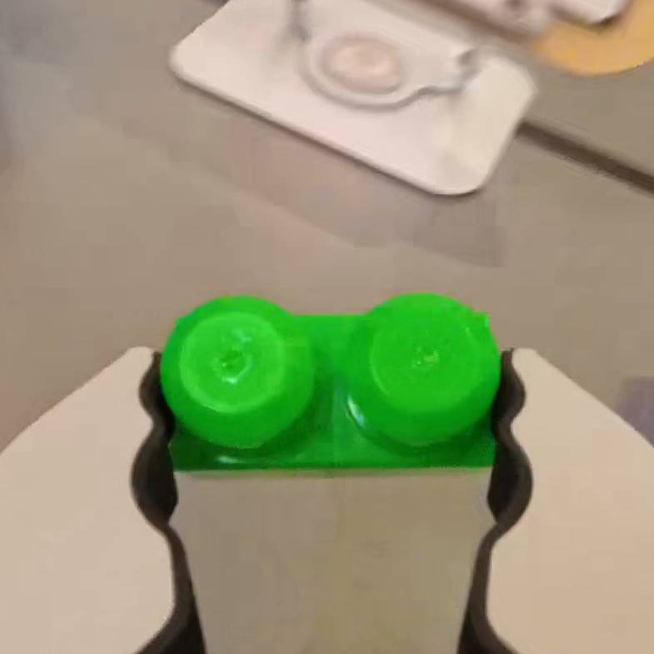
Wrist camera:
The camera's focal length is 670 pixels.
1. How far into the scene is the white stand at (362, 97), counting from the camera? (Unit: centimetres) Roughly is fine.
47 cm
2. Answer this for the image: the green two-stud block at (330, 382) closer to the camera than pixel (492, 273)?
yes
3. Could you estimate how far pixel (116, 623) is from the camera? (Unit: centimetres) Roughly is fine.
7 cm
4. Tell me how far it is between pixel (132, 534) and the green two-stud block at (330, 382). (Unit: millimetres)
53 mm
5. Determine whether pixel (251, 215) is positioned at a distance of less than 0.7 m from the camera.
yes
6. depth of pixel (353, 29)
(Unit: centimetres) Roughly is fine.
52 cm
